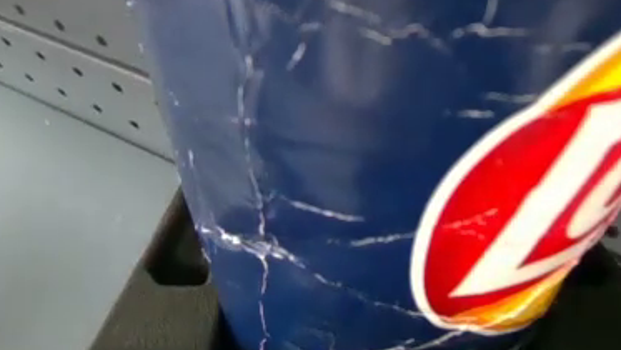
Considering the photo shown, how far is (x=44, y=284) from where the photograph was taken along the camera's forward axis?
0.850ft

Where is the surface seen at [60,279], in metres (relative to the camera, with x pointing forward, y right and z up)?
(0.260, -0.117, -0.048)

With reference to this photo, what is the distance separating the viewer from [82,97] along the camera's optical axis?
0.983ft

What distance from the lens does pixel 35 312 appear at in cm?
25.0

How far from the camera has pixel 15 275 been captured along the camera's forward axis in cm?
26.4

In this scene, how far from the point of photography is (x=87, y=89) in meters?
0.286

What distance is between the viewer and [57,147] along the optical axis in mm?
316

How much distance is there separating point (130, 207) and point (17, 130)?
0.331 ft

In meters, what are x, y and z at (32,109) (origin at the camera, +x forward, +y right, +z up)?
(0.333, -0.170, 0.041)

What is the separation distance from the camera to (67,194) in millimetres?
294

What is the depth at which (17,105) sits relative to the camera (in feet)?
1.099

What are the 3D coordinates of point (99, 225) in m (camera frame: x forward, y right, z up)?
(0.279, -0.106, -0.025)

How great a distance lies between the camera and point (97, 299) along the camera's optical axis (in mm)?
252
